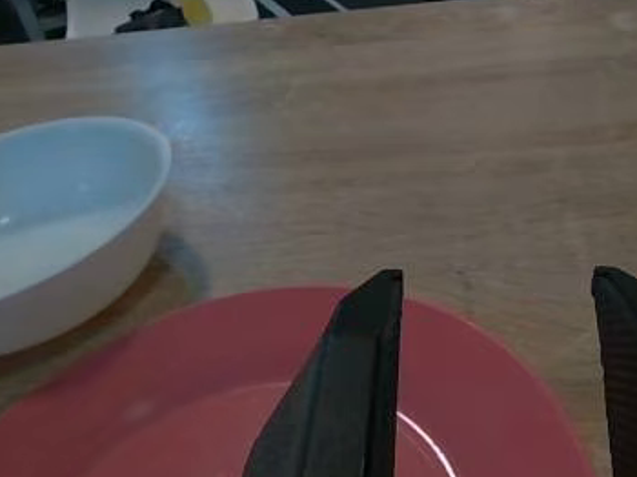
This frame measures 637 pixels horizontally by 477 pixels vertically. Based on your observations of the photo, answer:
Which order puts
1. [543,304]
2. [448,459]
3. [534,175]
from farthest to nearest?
[534,175] > [543,304] > [448,459]

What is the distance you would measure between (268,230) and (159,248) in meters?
0.054

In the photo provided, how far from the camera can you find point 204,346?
0.297 meters

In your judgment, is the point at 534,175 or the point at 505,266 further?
the point at 534,175

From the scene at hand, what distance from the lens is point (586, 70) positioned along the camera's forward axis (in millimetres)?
458

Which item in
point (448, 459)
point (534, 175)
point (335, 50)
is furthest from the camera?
point (335, 50)

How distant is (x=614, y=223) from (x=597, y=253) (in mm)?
24

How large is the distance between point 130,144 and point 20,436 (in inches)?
6.34

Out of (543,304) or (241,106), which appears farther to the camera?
(241,106)

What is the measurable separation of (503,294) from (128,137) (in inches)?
8.17

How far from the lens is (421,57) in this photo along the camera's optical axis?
52.6 centimetres

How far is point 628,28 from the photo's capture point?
19.67 inches

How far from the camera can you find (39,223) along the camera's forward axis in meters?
0.405

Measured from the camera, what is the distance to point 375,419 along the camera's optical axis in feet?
0.253

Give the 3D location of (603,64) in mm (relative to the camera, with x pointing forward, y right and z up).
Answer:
(461, 184, 112)

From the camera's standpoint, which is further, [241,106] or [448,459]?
[241,106]

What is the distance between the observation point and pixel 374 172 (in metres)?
0.405

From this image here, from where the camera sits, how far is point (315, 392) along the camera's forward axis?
0.262ft

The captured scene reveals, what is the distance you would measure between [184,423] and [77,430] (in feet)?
0.120

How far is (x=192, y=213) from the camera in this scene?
40.4cm

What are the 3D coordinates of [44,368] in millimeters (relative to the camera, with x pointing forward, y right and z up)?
(327, -111, -53)

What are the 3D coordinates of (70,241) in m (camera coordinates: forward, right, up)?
(0.389, -0.122, -0.001)

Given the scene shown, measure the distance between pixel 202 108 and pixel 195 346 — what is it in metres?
0.262
